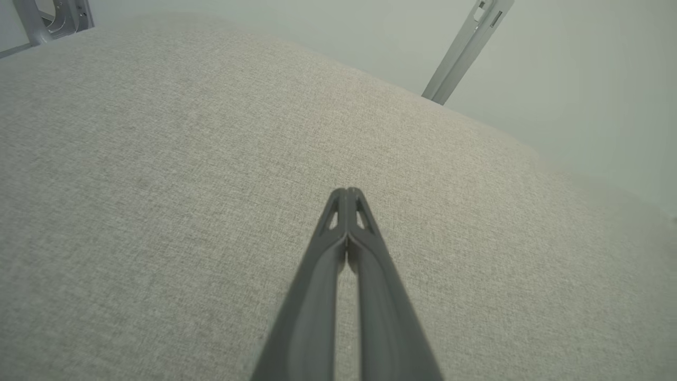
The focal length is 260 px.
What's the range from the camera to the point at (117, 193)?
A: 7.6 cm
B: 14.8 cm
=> B: 14.8 cm
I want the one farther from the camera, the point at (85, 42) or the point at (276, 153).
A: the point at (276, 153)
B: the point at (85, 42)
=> B: the point at (85, 42)
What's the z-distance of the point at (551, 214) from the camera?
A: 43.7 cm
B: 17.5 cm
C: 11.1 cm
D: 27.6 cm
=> D: 27.6 cm
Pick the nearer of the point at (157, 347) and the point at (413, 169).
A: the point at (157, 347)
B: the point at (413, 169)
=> A: the point at (157, 347)
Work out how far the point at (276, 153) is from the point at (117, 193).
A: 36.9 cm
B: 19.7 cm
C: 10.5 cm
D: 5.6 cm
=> C: 10.5 cm
